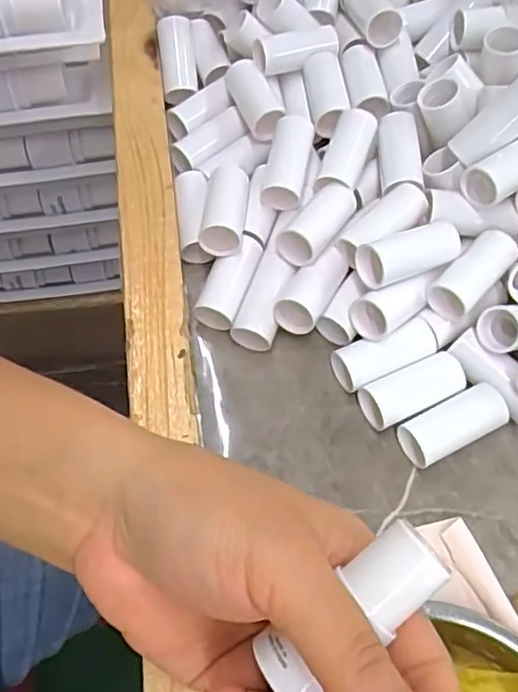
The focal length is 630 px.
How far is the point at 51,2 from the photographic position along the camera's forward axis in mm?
304

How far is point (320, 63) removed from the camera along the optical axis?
0.35 m

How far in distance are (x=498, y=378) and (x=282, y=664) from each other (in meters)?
0.17

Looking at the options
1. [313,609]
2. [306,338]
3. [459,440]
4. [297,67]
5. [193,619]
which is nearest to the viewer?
[313,609]

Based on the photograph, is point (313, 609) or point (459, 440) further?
point (459, 440)

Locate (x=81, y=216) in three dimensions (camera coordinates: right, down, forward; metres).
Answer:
(-0.129, -0.094, 0.445)

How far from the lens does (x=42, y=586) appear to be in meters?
0.41

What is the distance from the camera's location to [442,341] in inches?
11.89

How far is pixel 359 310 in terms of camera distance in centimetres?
29.3

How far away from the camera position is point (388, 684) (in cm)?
15.6

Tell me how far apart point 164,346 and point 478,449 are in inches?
5.99

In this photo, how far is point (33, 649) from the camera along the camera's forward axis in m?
0.41

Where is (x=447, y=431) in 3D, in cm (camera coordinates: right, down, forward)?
(8.3, 3.7, 28.3)

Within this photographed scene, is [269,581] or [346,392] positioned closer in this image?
[269,581]

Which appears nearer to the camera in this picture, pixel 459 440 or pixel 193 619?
pixel 193 619

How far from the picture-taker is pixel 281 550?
0.17m

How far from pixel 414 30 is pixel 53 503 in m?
0.33

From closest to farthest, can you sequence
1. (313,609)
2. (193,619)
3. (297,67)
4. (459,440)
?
1. (313,609)
2. (193,619)
3. (459,440)
4. (297,67)

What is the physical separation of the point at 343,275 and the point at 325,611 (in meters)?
0.19

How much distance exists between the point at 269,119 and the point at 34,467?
0.22 metres

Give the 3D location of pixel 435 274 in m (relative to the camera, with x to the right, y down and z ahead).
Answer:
(0.083, -0.034, 0.299)

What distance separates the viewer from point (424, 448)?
28.1 cm

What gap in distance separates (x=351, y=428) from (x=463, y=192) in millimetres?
127
